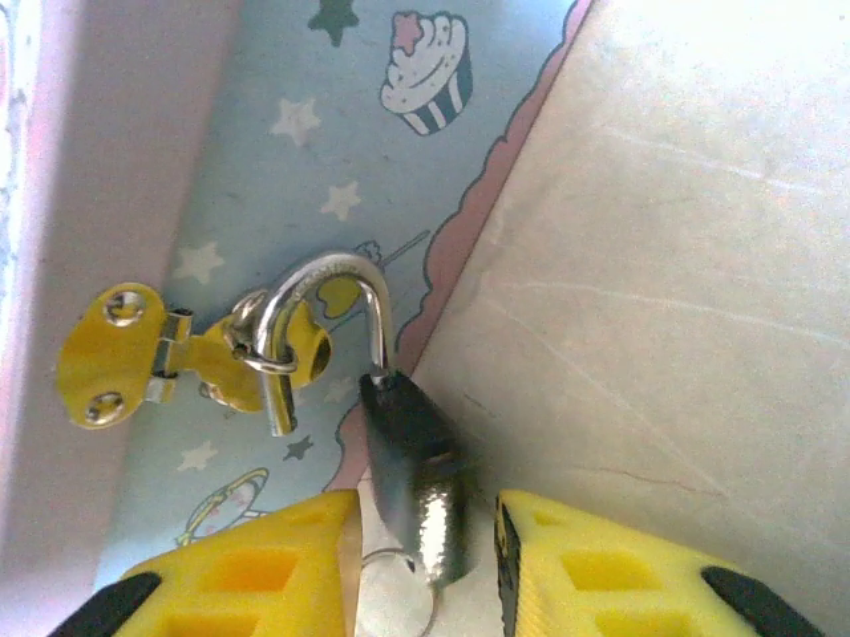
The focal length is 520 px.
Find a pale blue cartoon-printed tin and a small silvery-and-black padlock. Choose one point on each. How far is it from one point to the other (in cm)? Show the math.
Pale blue cartoon-printed tin: at (332, 146), depth ≈ 7.5 cm
Small silvery-and-black padlock: at (405, 438), depth ≈ 8.8 cm
Offset in the image plane ≈ 4.6 cm
Depth offset = 8.8 − 7.5 = 1.3 cm
Distance = √(offset in the image plane² + depth offset²) = √(4.6² + 1.3²) = 4.8 cm
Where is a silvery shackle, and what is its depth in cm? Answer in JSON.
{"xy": [332, 272], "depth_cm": 8.1}
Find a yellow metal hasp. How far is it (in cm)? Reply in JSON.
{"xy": [120, 352], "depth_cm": 7.0}
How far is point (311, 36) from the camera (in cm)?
6.4
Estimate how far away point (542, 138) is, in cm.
9.7
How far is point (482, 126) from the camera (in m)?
0.090
